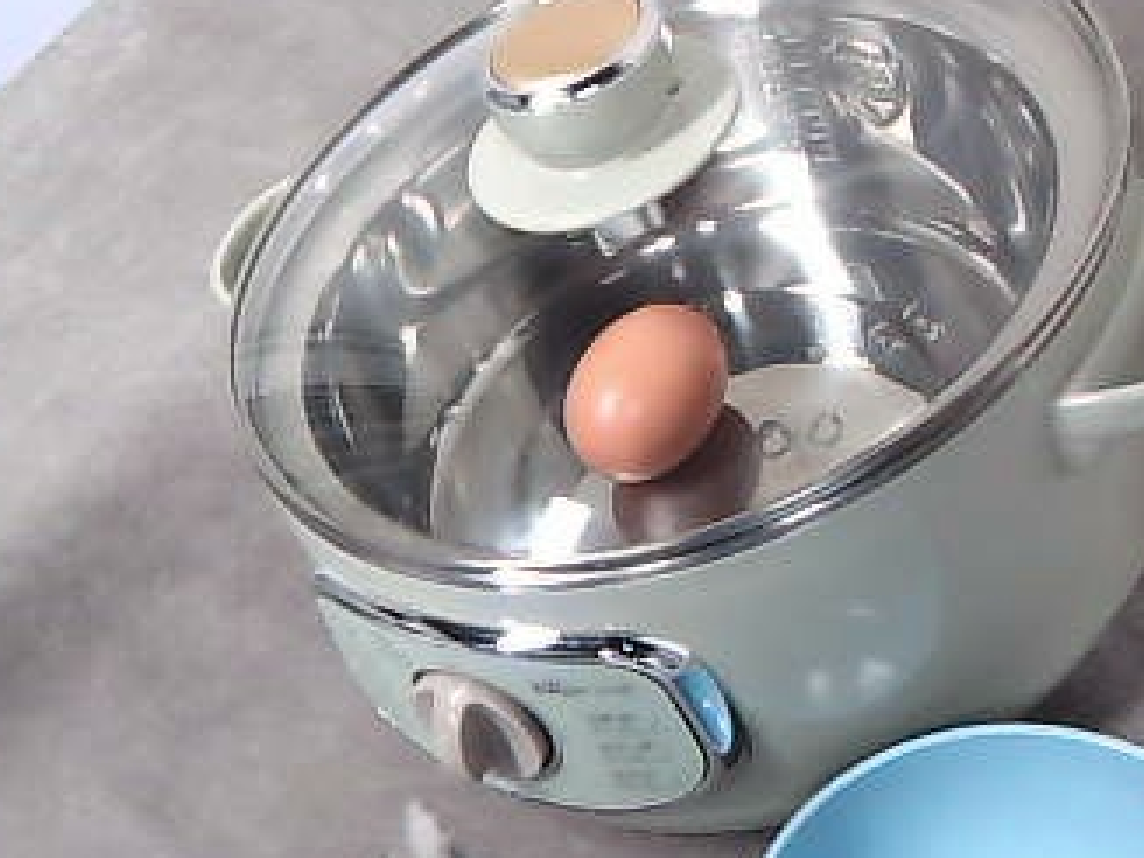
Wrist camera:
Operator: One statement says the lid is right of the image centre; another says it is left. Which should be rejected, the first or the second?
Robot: The second.
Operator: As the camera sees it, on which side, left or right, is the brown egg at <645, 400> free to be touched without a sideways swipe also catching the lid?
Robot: Left.
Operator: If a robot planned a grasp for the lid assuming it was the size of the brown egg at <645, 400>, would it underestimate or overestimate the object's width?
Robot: Underestimate.
